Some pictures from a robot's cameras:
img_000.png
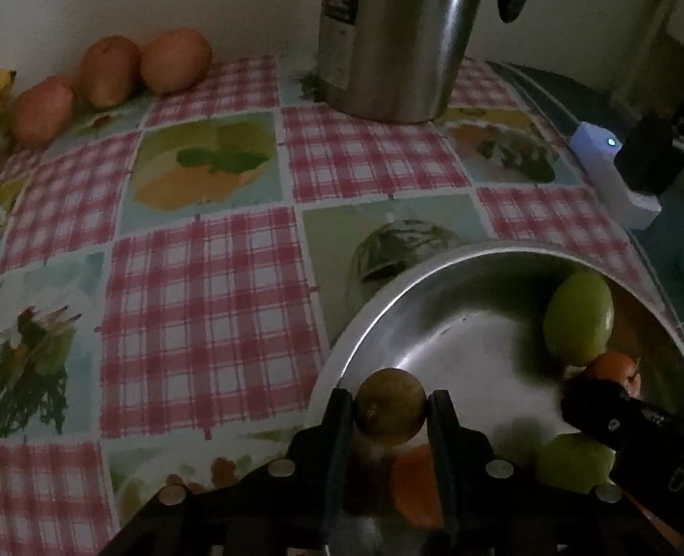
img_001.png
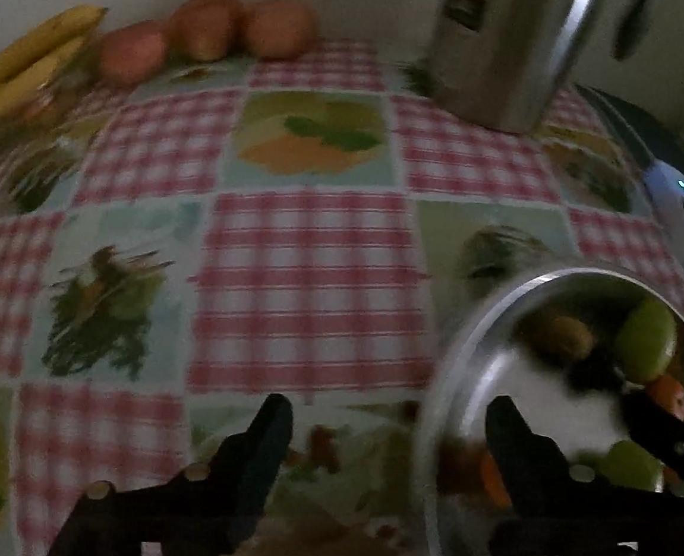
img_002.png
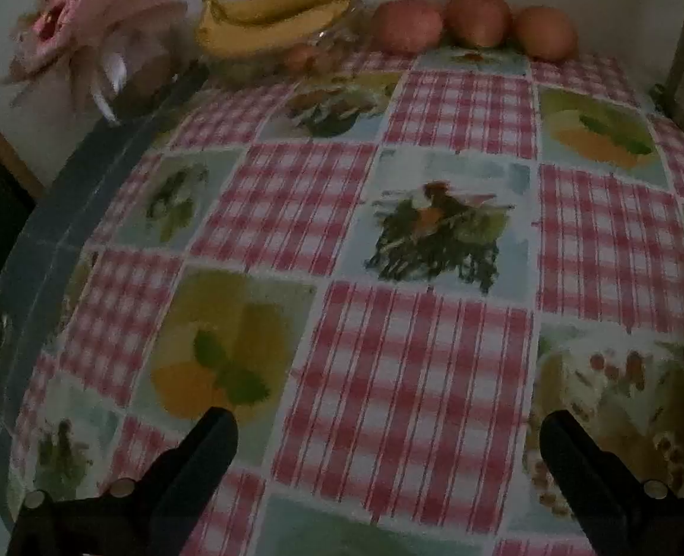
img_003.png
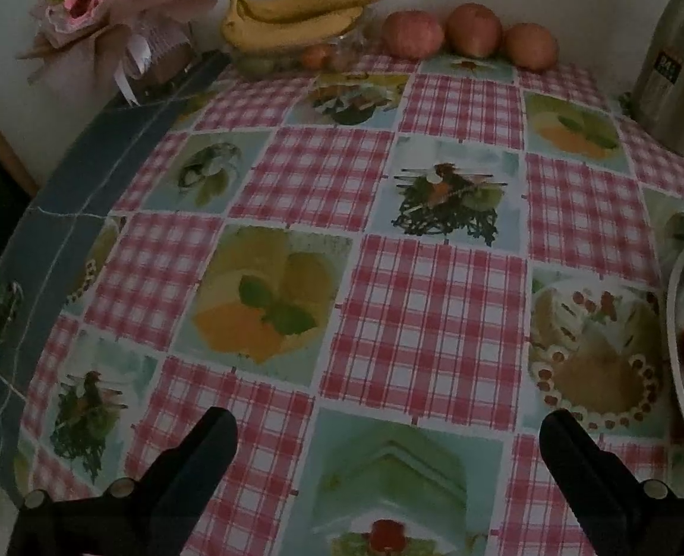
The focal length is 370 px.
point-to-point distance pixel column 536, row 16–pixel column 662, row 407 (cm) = 49.5
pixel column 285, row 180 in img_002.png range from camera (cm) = 28.4
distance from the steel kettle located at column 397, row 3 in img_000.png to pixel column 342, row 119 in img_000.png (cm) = 10.7
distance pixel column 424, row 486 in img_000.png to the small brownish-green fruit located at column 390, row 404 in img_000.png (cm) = 4.3
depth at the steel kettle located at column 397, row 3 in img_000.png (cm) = 20.3
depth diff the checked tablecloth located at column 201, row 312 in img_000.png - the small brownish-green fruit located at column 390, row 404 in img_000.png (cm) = 7.6
